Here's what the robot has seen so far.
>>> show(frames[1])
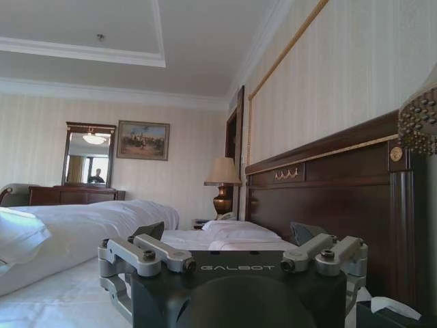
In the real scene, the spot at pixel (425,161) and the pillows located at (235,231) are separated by 1.1 m, point to point.
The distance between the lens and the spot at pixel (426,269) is 0.7 m.
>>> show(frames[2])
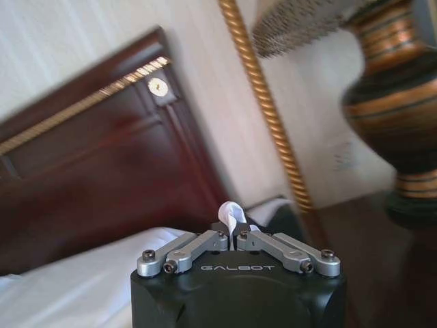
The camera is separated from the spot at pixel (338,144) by 0.8 m.
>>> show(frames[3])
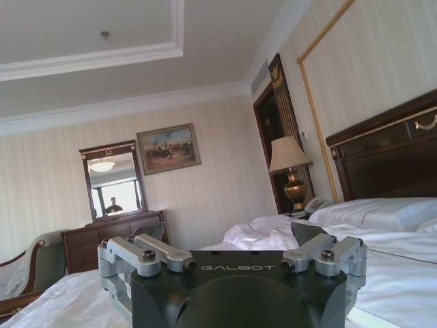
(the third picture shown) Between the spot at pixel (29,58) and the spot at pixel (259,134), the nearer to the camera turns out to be the spot at pixel (29,58).
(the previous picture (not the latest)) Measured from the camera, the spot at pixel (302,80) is 0.7 m away.
